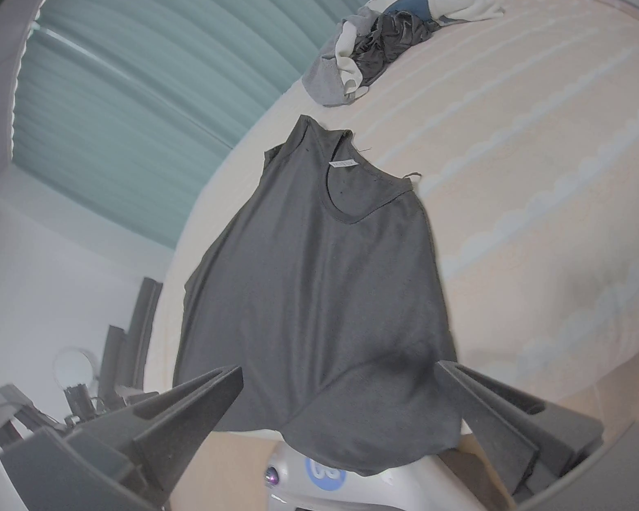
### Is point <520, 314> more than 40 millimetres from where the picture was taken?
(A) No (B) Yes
B

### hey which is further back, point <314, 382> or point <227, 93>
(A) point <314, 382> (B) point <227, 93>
B

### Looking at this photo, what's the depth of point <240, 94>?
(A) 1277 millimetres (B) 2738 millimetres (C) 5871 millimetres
A

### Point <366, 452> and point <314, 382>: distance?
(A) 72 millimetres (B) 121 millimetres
A

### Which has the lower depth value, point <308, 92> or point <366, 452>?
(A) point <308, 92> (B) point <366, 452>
B

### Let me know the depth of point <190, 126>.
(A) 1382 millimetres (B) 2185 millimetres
A

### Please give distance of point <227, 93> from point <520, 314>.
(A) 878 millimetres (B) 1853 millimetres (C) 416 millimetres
B

